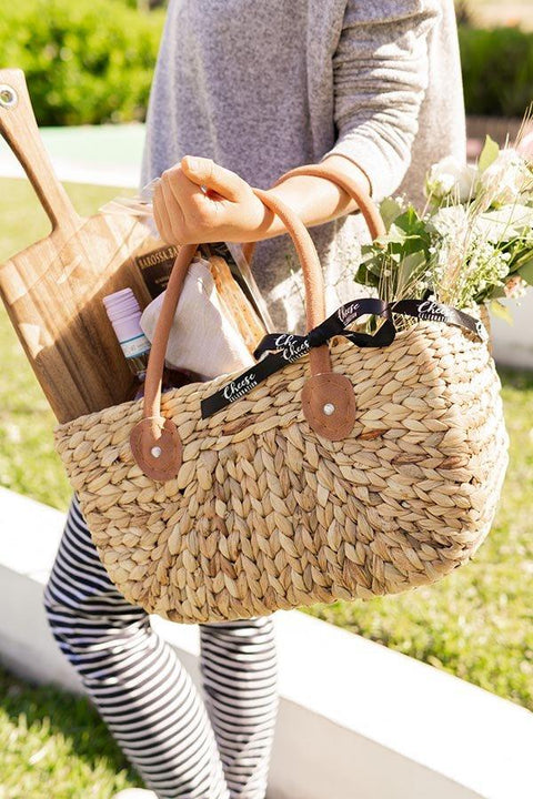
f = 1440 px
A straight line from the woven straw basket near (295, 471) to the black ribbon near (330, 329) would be 14 centimeters long.
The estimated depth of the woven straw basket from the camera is 137 centimeters.
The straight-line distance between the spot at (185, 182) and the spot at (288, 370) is 21 centimeters.
